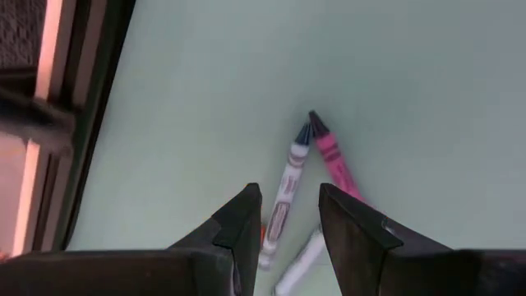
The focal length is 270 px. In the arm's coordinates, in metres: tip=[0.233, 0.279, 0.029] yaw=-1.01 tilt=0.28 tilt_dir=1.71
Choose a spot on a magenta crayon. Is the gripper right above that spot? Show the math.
Magenta crayon: at (324, 136)
Where the gripper would land: (302, 168)
Error right in the picture: about 0.012 m
Error up in the picture: about 0.019 m
Picture right, in the arm's axes = (cos(yaw), sin(yaw)) = (cos(-1.01), sin(-1.01)) = (0.532, -0.847)
Picture up, in the arm's axes = (-sin(yaw), cos(yaw)) = (0.847, 0.532)
Move = error right * picture right + error up * picture up = 0.012 * (0.532, -0.847) + 0.019 * (0.847, 0.532) = (0.022, 0.000) m
Goal = tip + move = (0.233, 0.279) + (0.022, 0.000) = (0.255, 0.279) m
Length of the move = sqrt(0.022^2 + 0.000^2) = 0.022 m
Lined up (within 0.02 m)? 0.022 >= 0.02, so no
